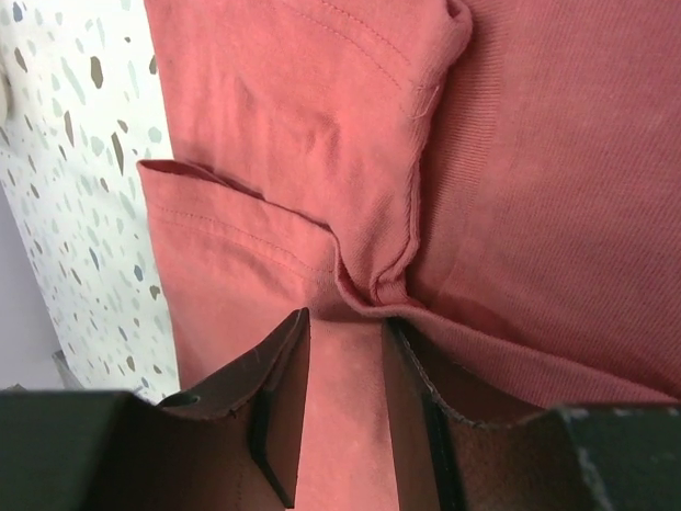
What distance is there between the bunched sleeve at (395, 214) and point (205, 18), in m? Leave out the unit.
0.105
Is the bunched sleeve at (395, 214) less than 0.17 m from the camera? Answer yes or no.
Yes.
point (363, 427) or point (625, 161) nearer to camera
point (625, 161)
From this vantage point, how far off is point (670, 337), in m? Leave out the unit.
0.080
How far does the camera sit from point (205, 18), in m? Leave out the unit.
0.155
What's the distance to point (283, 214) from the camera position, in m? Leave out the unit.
0.155
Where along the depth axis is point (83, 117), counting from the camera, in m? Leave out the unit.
0.280
